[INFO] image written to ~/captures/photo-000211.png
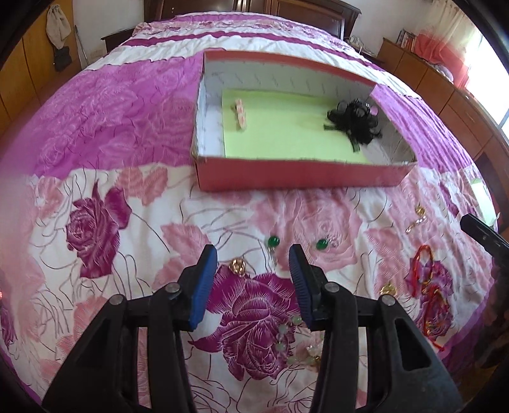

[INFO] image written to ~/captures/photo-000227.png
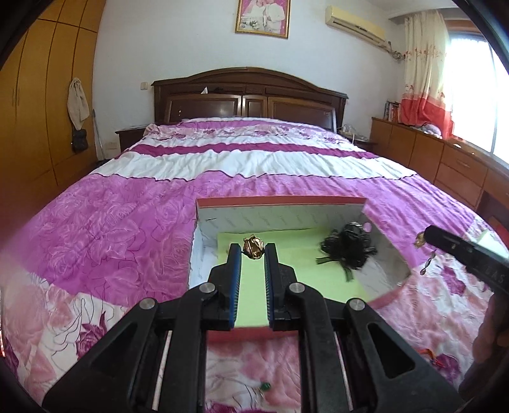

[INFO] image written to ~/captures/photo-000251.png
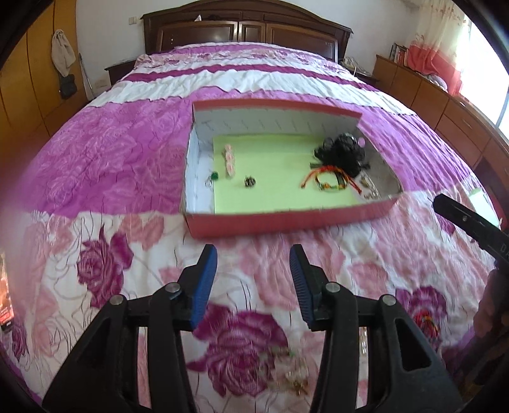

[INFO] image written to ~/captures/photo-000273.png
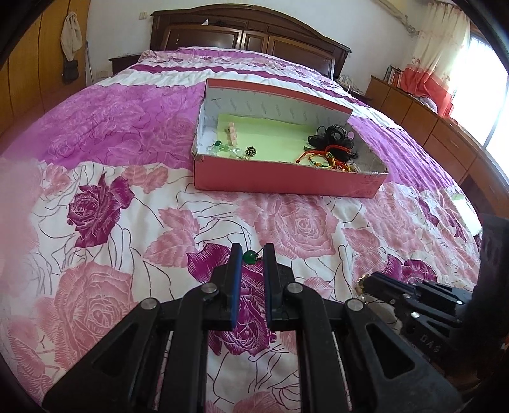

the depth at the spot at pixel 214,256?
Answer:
154 millimeters
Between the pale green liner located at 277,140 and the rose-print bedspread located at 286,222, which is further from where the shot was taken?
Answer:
The pale green liner
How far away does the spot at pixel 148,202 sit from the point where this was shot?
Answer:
172 millimeters
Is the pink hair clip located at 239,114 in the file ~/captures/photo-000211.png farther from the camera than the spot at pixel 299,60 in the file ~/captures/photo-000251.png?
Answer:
No
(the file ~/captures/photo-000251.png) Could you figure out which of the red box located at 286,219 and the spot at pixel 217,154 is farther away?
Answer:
The spot at pixel 217,154
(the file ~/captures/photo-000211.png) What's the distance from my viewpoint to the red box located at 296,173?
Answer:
166 millimeters
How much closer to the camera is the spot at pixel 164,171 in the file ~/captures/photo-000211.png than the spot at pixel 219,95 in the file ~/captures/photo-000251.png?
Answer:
258 millimeters
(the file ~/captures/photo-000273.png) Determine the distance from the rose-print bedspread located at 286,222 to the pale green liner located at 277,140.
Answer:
171 millimeters
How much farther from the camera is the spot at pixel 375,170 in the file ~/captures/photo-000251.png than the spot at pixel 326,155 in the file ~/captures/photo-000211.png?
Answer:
40 millimeters
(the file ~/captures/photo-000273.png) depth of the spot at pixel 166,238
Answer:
152 millimeters
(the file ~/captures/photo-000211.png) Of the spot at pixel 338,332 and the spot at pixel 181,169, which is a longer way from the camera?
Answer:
The spot at pixel 181,169
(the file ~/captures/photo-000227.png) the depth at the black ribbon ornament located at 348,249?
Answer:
263 millimeters
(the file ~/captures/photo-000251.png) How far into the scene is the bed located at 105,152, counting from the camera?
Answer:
266 millimeters
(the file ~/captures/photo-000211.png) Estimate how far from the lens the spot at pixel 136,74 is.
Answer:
309 millimeters
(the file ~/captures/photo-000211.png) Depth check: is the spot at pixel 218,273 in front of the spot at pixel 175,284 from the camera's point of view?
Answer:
No
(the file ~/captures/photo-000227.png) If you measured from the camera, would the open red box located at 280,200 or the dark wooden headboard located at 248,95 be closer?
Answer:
The open red box
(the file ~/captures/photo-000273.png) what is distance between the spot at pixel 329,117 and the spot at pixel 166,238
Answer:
334 millimeters
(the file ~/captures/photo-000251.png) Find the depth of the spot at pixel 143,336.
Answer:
121 millimeters
